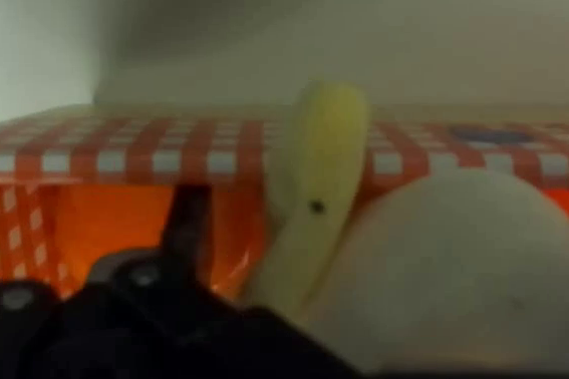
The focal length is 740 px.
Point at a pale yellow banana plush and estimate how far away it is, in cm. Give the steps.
Position in the image: (320, 152)
Edges: (265, 184), (349, 212)
Size in the image = √((349 − 265)² + (212 − 184)²) = 89 px
True size ≈ 1.7 cm
Distance = focal length × true size ÷ size in the image = 740 × 1.7 ÷ 89 = 14.1 cm
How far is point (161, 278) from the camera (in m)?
0.115
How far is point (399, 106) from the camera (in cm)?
23.7
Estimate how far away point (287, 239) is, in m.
0.137
